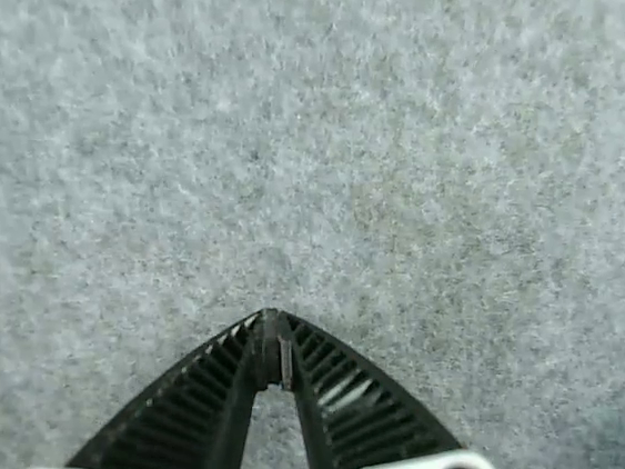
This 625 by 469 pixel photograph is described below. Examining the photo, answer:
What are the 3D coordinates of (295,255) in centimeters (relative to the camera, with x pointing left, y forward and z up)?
(0.5, 15.2, -0.6)

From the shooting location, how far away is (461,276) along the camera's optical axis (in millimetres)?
157

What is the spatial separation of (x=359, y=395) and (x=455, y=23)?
4.52 inches

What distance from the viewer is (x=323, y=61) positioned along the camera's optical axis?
151 millimetres

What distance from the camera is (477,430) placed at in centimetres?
15.9

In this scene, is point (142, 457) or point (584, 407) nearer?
point (142, 457)

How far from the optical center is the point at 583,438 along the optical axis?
0.16m

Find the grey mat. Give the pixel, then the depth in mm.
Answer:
[403,148], 154 mm

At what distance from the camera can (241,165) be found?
0.492 ft

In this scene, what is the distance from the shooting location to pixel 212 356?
4.47 inches

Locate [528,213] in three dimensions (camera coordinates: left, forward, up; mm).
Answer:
(-68, 158, 6)

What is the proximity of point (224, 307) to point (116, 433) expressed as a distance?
0.07 metres

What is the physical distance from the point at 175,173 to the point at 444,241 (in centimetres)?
8.4

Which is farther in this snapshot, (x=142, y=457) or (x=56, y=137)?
(x=56, y=137)

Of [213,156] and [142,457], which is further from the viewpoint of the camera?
[213,156]

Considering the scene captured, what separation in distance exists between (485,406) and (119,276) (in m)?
0.12

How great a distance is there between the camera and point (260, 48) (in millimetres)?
149

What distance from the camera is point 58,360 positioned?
5.84 inches
